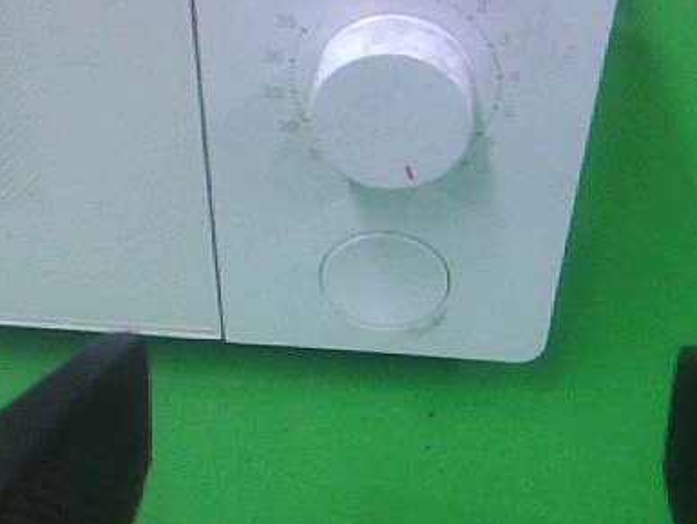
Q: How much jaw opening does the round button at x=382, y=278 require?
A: 3.5 cm
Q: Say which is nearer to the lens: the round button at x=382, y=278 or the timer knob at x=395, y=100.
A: the timer knob
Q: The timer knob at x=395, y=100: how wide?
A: 3.5 cm
